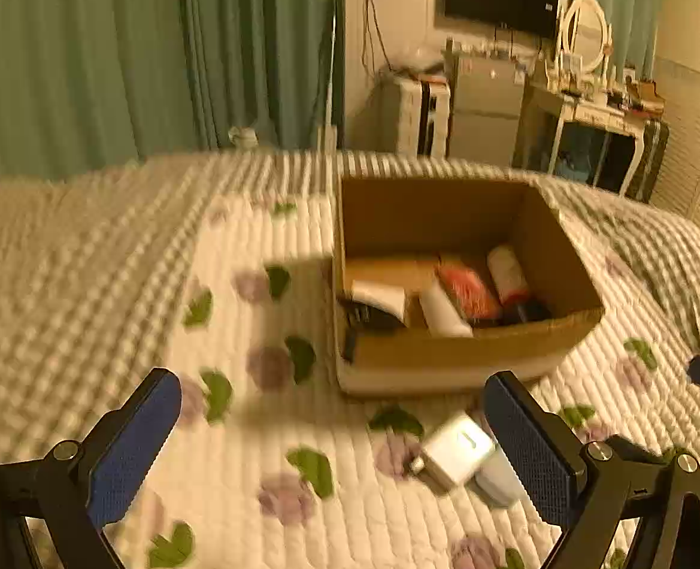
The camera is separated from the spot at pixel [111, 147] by 113.8 centimetres.
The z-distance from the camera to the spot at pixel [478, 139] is 179.3 centimetres.
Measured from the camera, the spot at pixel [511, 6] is 155.8 centimetres away.
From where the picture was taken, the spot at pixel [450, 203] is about 39.4 centimetres away.
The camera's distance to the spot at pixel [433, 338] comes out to 24.0 centimetres.
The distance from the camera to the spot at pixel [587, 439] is 27.5 centimetres.
